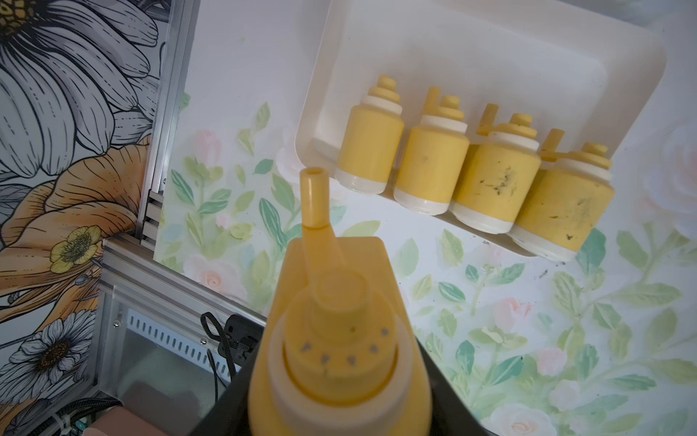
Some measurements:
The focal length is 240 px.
[INFO] the yellow bottle-shaped pencil sharpener at pixel [376, 124] measured width (centimetres): 4.4
[INFO] sensor-to-yellow bottle-shaped pencil sharpener at pixel [376, 124] distance (centimetres): 18.9
